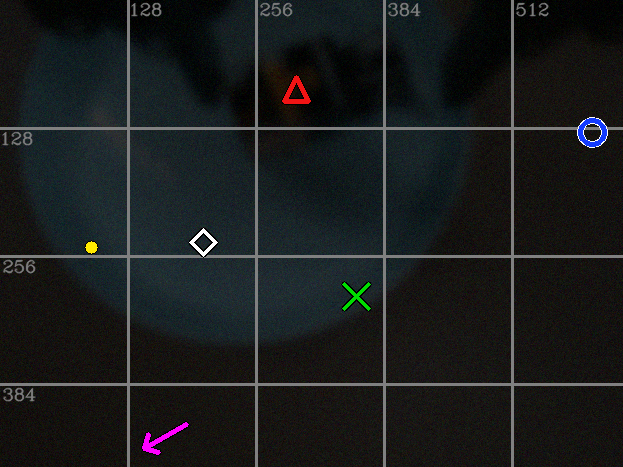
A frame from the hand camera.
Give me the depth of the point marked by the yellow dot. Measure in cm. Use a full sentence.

From the look of it, the point marked by the yellow dot is 16 centimetres from the camera.

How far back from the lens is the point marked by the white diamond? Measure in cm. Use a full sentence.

In this image, the depth of the point marked by the white diamond is roughly 17 centimetres.

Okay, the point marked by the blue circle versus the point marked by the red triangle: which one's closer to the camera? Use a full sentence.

Weighing the point marked by the blue circle against the point marked by the red triangle for camera distance, the nearer is the point marked by the red triangle.

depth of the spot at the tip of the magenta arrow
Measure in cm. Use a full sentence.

Seen from the camera, the spot at the tip of the magenta arrow lies at a depth of 16 centimetres.

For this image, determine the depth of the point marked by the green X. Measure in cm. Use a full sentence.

The point marked by the green X appears at a camera distance of 15 centimetres.

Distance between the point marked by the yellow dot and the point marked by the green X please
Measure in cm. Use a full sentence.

The distance separating the point marked by the yellow dot and the point marked by the green X is roughly 11 centimetres.

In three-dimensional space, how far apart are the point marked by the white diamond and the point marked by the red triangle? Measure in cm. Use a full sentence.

In the real scene, the point marked by the white diamond and the point marked by the red triangle are separated by 8 centimetres, point to point.

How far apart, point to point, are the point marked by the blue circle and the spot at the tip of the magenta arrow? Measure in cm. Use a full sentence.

The spot at the tip of the magenta arrow lies at a distance from the point marked by the blue circle of about 24 centimetres.

